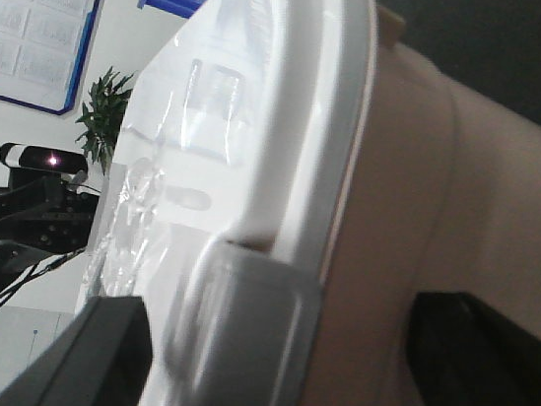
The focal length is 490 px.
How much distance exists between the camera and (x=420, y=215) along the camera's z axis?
0.106 metres

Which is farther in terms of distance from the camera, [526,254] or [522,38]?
[522,38]

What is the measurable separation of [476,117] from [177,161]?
0.266ft

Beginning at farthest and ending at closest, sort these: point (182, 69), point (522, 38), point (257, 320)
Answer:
point (522, 38), point (182, 69), point (257, 320)

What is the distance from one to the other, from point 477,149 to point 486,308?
0.036 metres

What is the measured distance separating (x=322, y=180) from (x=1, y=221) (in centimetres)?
42.5

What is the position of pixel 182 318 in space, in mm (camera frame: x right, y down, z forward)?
(-18, 23, 99)

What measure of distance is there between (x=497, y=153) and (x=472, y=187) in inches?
0.45

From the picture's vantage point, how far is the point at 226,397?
80 mm

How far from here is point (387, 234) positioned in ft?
0.348

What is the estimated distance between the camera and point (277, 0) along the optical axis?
0.095m

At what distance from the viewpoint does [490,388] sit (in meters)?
0.074

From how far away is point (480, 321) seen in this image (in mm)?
91

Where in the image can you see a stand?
[26,179]

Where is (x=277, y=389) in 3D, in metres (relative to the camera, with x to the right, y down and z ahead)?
(0.001, 0.031, 0.081)

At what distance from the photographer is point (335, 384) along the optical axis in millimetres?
92

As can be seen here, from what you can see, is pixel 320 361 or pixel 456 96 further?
pixel 456 96

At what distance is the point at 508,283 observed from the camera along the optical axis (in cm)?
11.6
